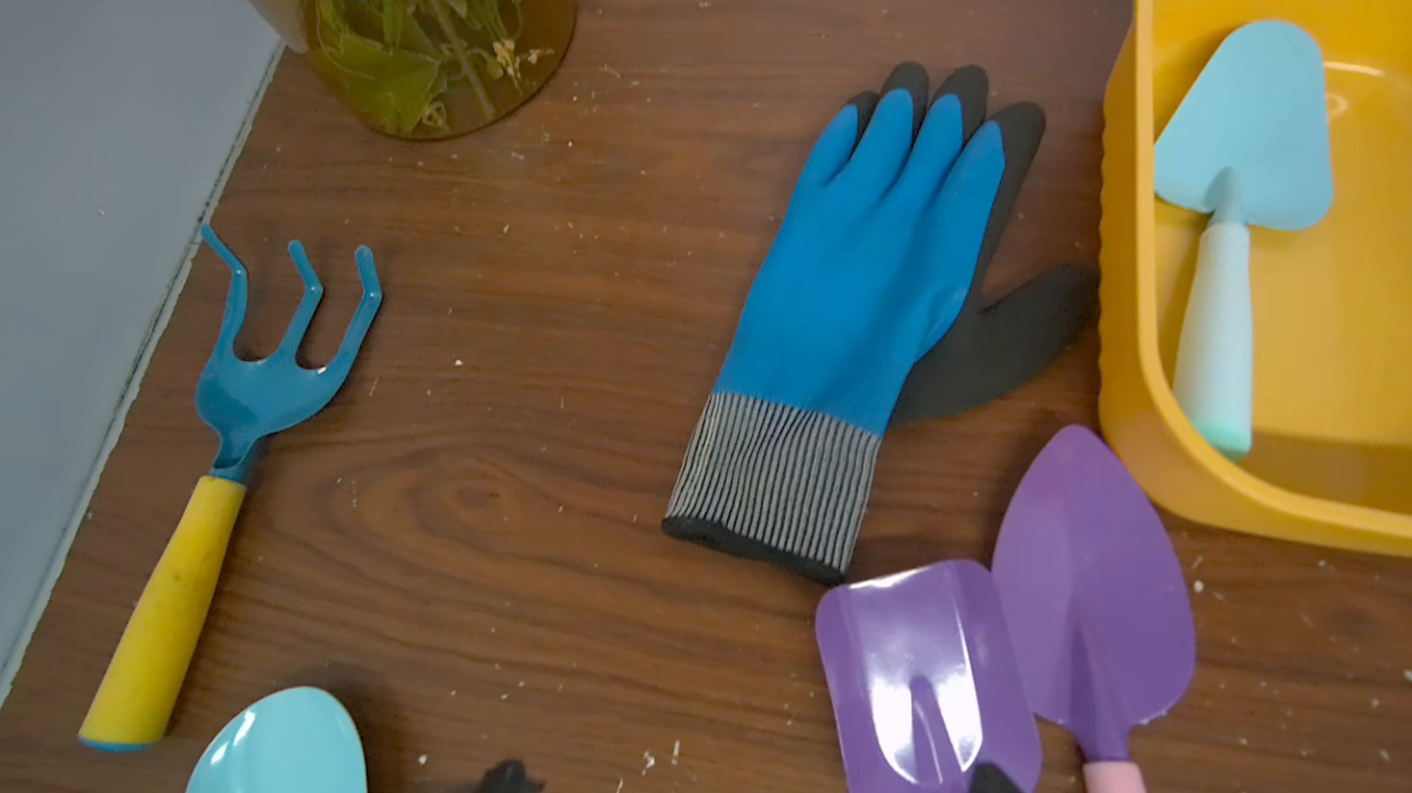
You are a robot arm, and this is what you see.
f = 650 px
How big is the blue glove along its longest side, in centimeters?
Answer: 23.2 centimeters
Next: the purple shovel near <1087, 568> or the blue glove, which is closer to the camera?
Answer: the purple shovel
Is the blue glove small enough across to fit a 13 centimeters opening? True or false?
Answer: true
